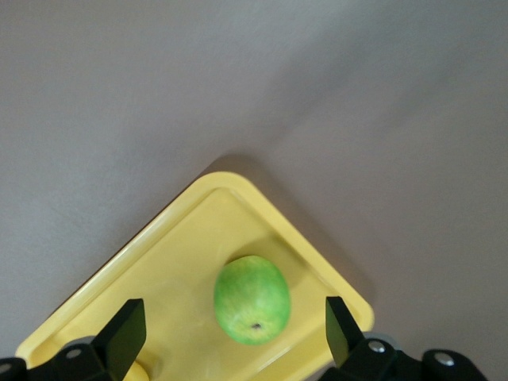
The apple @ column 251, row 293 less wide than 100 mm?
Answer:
Yep.
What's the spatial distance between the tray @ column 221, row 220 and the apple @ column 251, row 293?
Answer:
About 82 mm.
